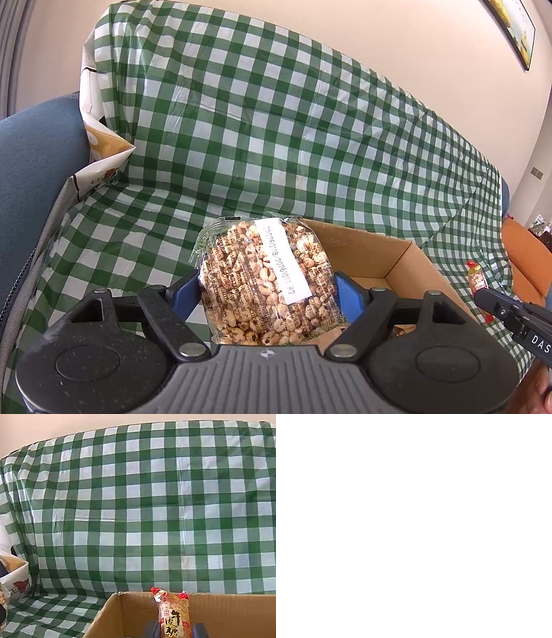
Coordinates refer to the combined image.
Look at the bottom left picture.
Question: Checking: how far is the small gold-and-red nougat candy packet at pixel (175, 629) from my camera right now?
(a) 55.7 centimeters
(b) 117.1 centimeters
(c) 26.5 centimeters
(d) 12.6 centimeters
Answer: (d) 12.6 centimeters

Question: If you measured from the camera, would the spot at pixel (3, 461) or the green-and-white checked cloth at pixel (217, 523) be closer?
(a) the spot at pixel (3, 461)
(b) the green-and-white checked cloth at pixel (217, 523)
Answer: (b) the green-and-white checked cloth at pixel (217, 523)

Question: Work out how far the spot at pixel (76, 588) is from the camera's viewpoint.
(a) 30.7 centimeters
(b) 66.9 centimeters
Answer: (b) 66.9 centimeters

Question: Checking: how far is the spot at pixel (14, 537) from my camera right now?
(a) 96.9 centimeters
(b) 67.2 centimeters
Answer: (b) 67.2 centimeters

